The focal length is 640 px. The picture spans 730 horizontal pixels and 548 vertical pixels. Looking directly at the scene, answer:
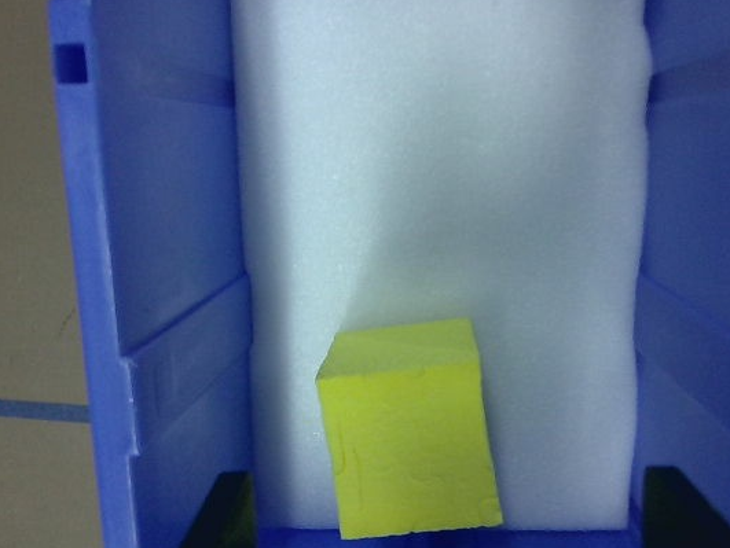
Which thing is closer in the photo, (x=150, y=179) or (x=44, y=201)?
(x=150, y=179)

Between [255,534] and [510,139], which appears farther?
[510,139]

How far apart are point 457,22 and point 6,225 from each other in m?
0.239

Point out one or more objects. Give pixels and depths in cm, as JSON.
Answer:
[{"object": "yellow cube", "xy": [408, 427], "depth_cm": 22.5}]

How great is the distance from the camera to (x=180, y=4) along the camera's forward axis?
0.716 feet

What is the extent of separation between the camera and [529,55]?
0.253m

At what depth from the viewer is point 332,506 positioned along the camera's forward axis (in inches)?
11.76

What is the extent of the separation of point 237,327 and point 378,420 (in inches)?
3.17

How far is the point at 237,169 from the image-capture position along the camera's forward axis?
27.5cm

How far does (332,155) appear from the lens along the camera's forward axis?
0.886 feet

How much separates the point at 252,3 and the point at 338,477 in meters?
0.191

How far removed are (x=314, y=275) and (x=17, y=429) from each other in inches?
7.56

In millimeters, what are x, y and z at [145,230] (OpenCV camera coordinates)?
(-68, -14, 202)

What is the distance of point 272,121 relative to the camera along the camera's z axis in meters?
0.270

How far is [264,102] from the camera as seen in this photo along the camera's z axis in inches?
10.58

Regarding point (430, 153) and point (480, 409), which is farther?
point (430, 153)

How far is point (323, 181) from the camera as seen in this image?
273 mm

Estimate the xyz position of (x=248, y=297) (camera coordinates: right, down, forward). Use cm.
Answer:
(-5.1, 1.0, 28.3)
